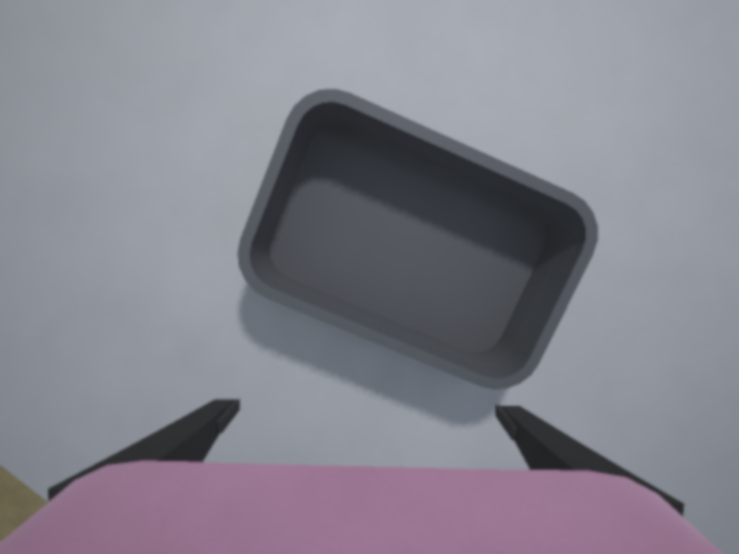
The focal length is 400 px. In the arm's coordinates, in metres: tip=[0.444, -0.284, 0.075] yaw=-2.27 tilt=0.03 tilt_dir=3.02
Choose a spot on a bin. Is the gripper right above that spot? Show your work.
Bin: pixel (414, 240)
Spot straight below the gripper: (366, 332)
Offset right in the image: about 0.035 m
Offset up in the image: about 0.057 m
Image right, in the arm's axes = (cos(yaw), sin(yaw)) = (cos(-2.27), sin(-2.27)) = (-0.644, -0.765)
Image up, in the arm's axes = (-sin(yaw), cos(yaw)) = (0.765, -0.644)
Move = offset right * image right + offset up * image up = 0.035 * (-0.644, -0.765) + 0.057 * (0.765, -0.644) = (0.021, -0.063) m
New position = tip + move = (0.444, -0.284) + (0.021, -0.063) = (0.465, -0.347) m
Distance to move = sqrt(0.021^2 + (-0.063)^2) = 0.066 m
Lined up (within 0.02 m)? 0.066 >= 0.02, so no
